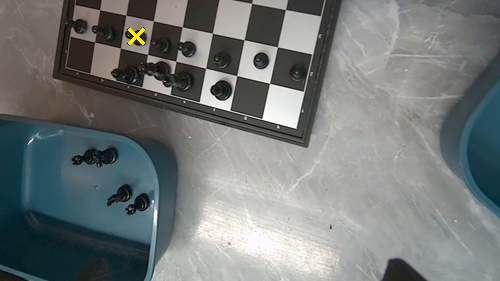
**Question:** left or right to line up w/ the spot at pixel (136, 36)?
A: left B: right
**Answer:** A

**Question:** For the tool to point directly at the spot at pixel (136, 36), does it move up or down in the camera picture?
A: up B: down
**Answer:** A

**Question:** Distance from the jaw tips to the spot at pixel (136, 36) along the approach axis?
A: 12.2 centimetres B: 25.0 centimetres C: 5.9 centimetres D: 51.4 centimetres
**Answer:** B

